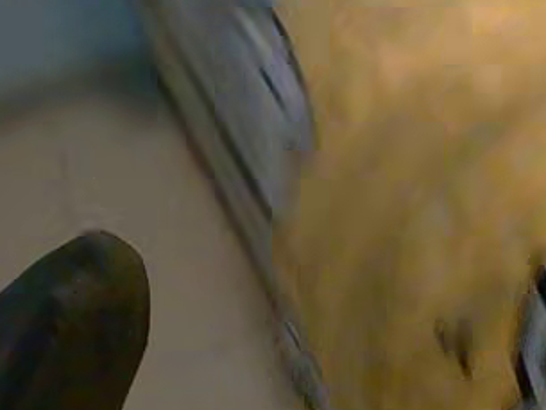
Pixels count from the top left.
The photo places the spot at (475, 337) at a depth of 23.2 cm.
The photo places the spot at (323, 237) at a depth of 33.6 cm.
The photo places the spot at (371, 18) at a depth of 31.6 cm.
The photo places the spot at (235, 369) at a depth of 91.3 cm.
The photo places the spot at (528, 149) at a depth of 22.8 cm.
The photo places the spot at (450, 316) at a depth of 24.5 cm.
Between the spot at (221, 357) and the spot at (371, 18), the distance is 68.2 cm.
